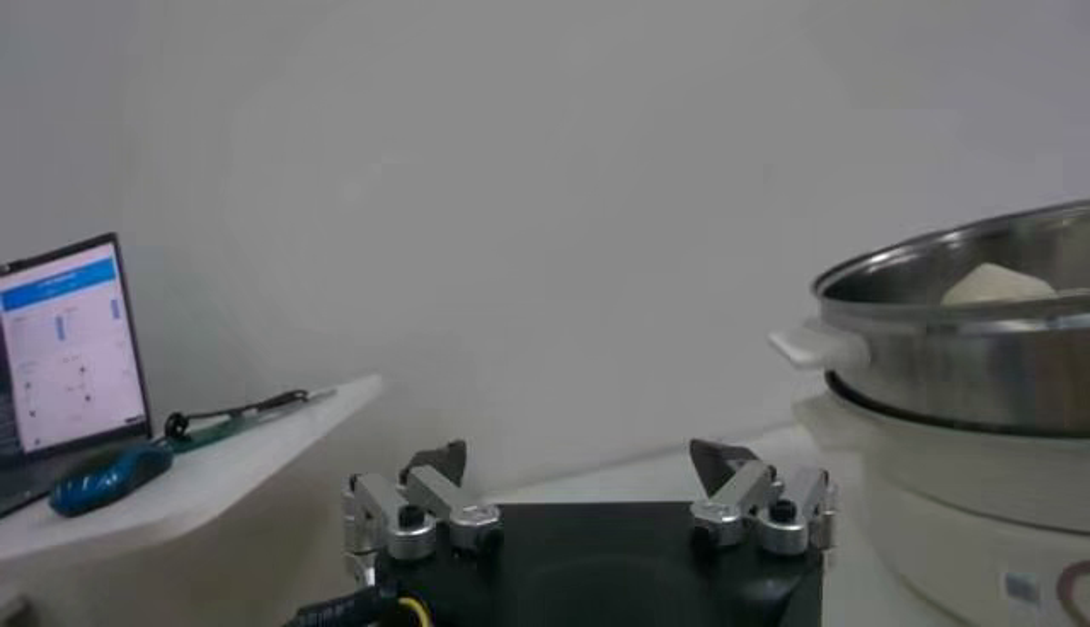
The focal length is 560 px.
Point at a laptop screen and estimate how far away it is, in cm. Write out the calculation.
Location: (65, 351)
Edge pixels: (42, 254), (78, 445)
Size in pixels = √((78 − 42)² + (445 − 254)²) = 194 px
Physical size ≈ 24.1 cm
Distance = focal length × physical size / size in pixels = 560 × 24.1 / 194 = 69.6 cm
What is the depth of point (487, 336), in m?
0.760
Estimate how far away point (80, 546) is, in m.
0.365
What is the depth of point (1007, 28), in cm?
61.6
